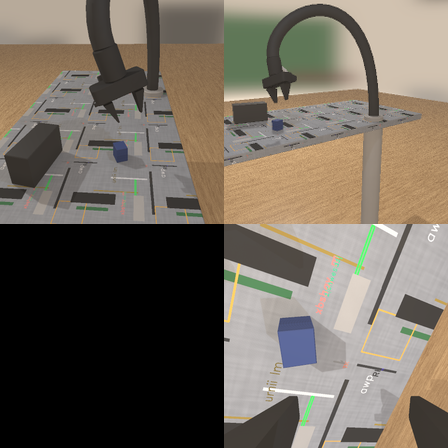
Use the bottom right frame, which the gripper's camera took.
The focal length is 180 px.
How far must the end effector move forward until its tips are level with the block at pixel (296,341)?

0.065 metres.

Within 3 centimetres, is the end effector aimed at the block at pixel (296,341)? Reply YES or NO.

NO.

